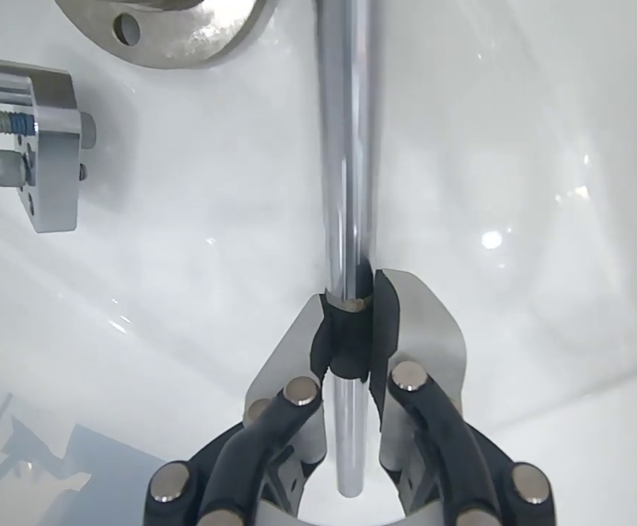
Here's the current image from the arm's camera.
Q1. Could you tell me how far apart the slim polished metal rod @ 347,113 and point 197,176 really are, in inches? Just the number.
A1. 2.5

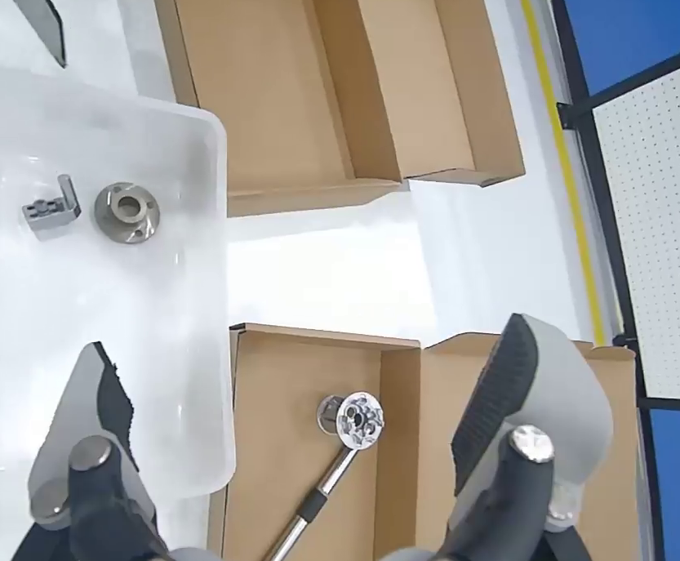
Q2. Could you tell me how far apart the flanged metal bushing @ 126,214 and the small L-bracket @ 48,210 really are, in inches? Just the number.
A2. 2.4

